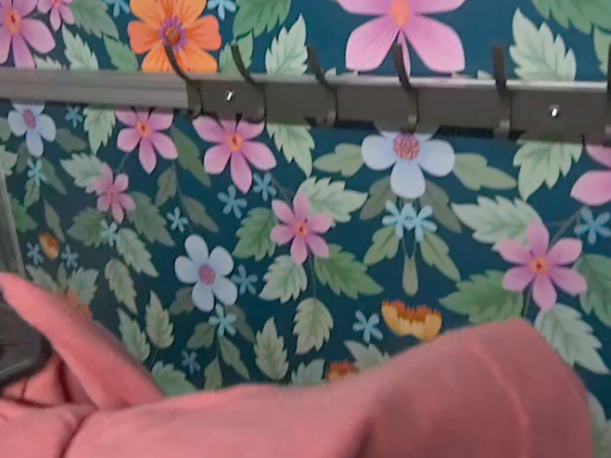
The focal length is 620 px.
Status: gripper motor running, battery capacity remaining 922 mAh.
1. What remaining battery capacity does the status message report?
922 mAh
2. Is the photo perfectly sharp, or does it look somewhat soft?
Somewhat soft
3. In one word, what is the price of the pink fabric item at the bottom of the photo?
Unknown; the photo can't tell
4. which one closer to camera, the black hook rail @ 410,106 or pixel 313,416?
Pixel 313,416 is nearer the lens.
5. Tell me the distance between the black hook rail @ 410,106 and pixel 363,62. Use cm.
I get 7.1 centimetres.
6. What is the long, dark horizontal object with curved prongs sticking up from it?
It is a rail of hooks.
